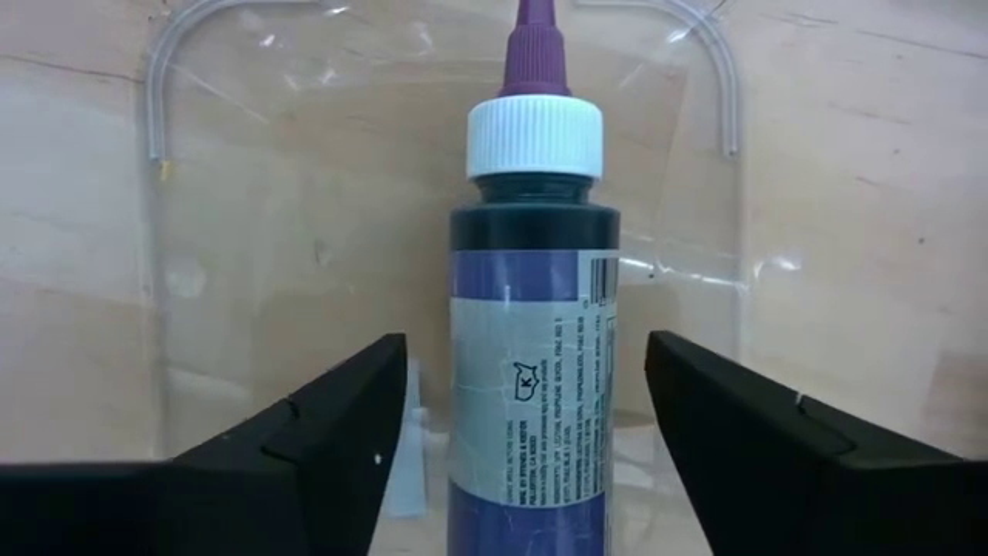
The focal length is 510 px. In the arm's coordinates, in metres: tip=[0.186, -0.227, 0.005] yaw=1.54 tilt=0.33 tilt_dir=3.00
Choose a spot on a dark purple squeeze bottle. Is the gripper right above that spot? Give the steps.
Dark purple squeeze bottle: pixel (531, 348)
Going straight down, the gripper lands at: (538, 360)
Offset right in the picture ≈ -0.004 m
Offset up in the picture ≈ 0.007 m
Picture right, in the arm's axes = (cos(yaw), sin(yaw)) = (cos(1.54), sin(1.54)) = (0.031, 1.000)
Picture up, in the arm's axes = (-sin(yaw), cos(yaw)) = (-1.000, 0.031)
Move = offset right × picture right + offset up × picture up = -0.004 × (0.031, 1.000) + 0.007 × (-1.000, 0.031) = (-0.007, -0.004) m
Target = tip + move = (0.186, -0.227) + (-0.007, -0.004) = (0.179, -0.231) m
Length of the move = √((-0.007)² + (-0.004)²) = 0.008 m
Lined up (within 0.02 m)? 0.008 < 0.02, so yes
